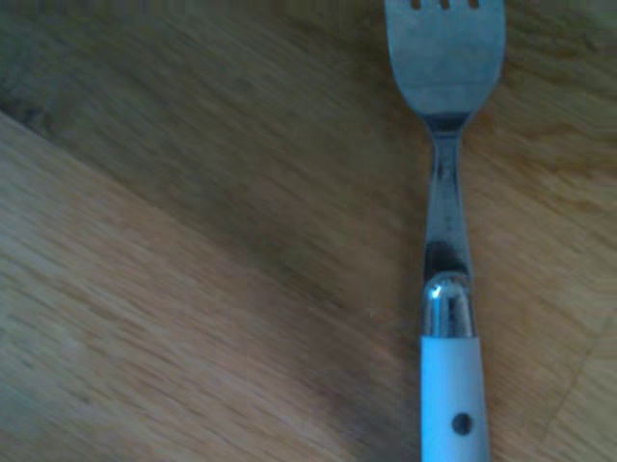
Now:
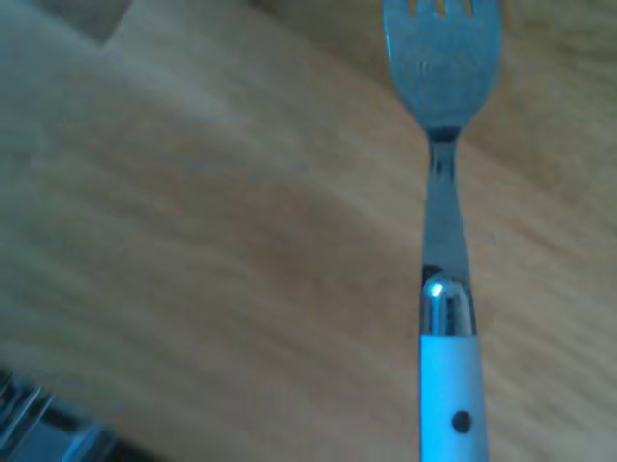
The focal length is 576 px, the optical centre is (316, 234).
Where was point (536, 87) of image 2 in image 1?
[511, 208]
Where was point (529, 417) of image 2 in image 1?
out of view
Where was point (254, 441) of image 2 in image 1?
out of view
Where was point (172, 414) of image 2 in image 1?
out of view
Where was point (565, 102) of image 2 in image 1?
[562, 230]
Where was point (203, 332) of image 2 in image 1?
out of view
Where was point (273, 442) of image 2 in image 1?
out of view
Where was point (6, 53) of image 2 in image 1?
out of view
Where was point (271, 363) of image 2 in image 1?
out of view
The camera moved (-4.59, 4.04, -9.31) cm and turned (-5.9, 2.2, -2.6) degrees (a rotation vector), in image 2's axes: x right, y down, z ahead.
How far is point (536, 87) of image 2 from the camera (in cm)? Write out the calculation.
Match in image 1: (511, 208)
Lens distortion: small
Without the rotation = (511, 208) rotated by (5.9, -2.2, 2.6) degrees = (491, 157)
Disparity in y = 157 - 87 = 70 px
Pixels from centre = 157 - 234 = -77 px
Depth = (focal length * move down - pixels from centre * move ahead) / disparity = (576 * 4.04 - (-77) * (-9.31)) / 70 = (2327.04 - 716.87) / 70 = 1610.17 / 70 = 23.0 cm
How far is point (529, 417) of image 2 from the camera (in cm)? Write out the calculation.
Match in image 1: out of view, so can't triangulate
Depth: about 24.9 cm
